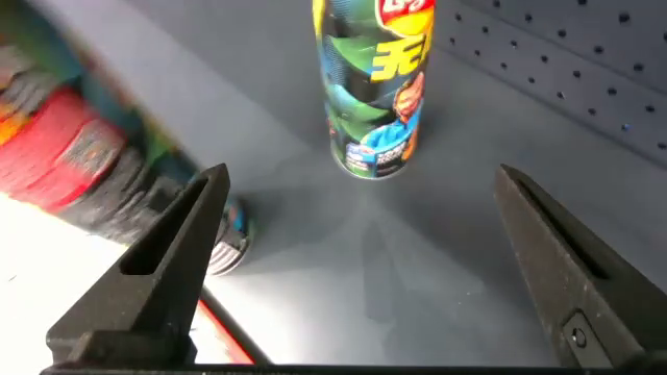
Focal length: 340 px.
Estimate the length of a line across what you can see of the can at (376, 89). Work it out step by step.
Actual size ~ 5.5 cm
Edges: (324, 89), (423, 89)
Size in pixels = 423 - 324 = 99 px
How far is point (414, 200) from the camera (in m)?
0.258
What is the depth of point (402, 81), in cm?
17.4
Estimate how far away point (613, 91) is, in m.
0.244
